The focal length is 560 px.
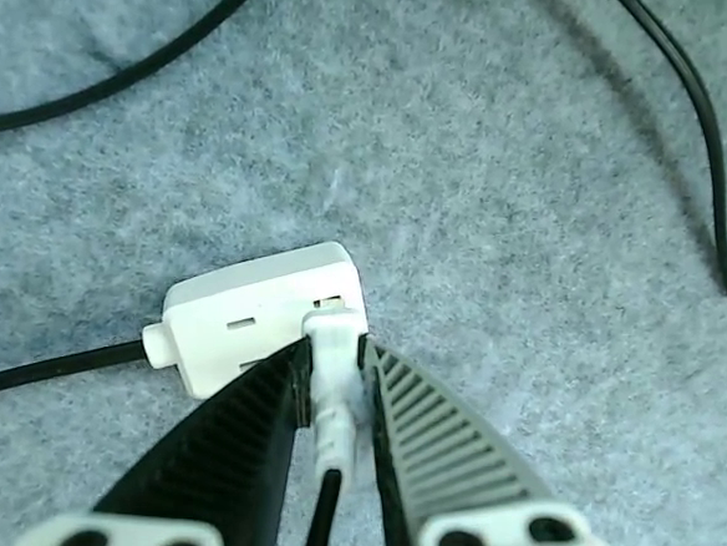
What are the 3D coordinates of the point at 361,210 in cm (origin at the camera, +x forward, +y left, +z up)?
(11.2, 0.0, 1.3)

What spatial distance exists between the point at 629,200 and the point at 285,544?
0.118 metres

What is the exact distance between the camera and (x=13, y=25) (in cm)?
9.6

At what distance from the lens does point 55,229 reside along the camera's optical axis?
0.111 metres

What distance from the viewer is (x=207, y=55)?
0.326 ft

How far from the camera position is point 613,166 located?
0.112 metres

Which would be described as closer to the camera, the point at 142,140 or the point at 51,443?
the point at 142,140

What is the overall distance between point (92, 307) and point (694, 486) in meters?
0.154

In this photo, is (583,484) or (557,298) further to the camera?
(583,484)

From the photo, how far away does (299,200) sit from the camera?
110 millimetres

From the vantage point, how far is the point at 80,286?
0.116m

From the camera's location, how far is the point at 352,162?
0.108 meters

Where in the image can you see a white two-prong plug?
(333, 394)

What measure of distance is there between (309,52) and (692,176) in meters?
0.079

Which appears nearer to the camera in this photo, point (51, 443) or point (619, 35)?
point (619, 35)

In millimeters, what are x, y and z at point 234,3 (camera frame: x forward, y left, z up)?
(97, 22, 46)

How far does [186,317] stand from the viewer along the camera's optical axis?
0.114 meters

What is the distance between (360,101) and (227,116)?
0.025 metres
